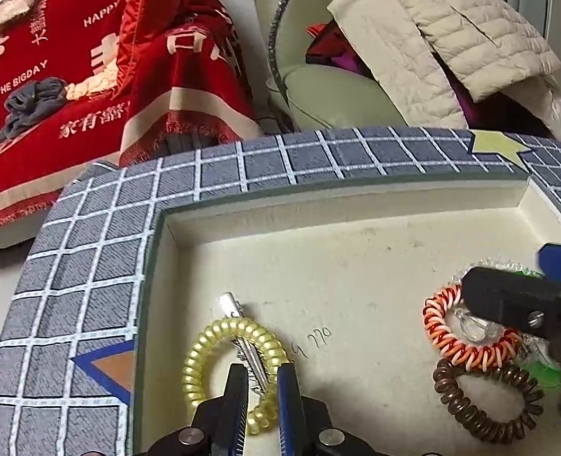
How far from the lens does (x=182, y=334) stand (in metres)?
0.16

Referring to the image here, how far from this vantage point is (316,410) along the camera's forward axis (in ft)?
0.28

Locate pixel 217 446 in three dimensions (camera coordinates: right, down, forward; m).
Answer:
(-0.015, 0.053, 0.067)

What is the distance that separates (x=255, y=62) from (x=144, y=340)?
1458 millimetres

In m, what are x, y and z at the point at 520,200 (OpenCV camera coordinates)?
(0.205, -0.034, 0.227)

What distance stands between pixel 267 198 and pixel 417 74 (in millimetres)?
487

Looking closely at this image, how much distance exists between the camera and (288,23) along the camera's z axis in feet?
2.86

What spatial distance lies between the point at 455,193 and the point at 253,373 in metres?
0.19

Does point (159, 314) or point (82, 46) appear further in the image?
point (82, 46)

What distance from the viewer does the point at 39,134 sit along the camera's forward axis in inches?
29.49

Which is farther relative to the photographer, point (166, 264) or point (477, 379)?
point (166, 264)

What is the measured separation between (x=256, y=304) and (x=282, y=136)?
192mm

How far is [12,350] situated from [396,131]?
38.8 cm

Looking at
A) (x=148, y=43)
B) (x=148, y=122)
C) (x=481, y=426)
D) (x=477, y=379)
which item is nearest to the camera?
(x=481, y=426)

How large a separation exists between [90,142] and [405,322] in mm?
852

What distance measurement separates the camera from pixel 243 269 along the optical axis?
0.634 ft

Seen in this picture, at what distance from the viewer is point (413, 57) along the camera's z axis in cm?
51.2

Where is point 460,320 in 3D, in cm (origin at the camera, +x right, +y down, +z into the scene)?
(9.6, 4.5, 14.9)

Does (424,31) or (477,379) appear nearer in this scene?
(477,379)

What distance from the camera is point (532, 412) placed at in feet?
0.32

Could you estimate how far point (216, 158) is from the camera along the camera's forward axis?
29.6 centimetres

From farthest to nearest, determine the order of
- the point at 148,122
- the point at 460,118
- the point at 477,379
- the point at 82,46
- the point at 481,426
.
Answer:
1. the point at 82,46
2. the point at 148,122
3. the point at 460,118
4. the point at 477,379
5. the point at 481,426

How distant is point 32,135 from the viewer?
29.69 inches
